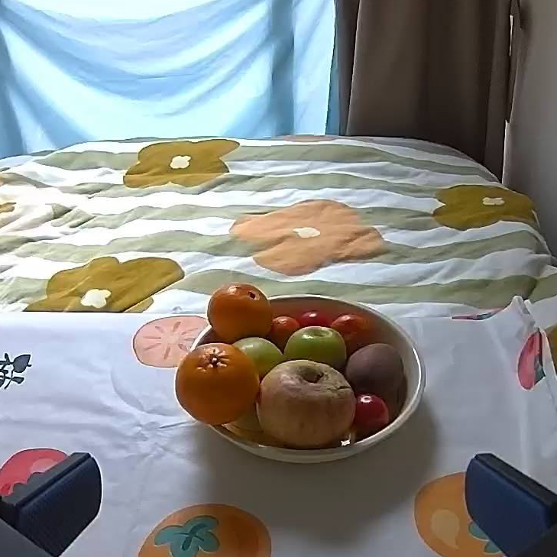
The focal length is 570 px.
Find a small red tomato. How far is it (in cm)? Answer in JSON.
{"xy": [370, 410], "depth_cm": 43.1}
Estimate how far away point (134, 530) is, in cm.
38.8
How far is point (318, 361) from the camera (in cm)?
47.1
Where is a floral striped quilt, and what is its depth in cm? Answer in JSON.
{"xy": [405, 228], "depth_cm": 111.7}
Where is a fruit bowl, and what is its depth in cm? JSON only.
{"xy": [256, 442], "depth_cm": 43.3}
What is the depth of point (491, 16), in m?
1.349
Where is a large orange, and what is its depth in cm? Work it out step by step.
Pixel: (218, 380)
Opposite edges: (187, 354), (244, 412)
Size in pixels = sqrt((244 - 187)^2 + (412 - 354)^2) = 81 px
Real size ≈ 5.9 cm
Depth = focal length * real size / size in pixels = 570 * 5.9 / 81 = 41.5 cm
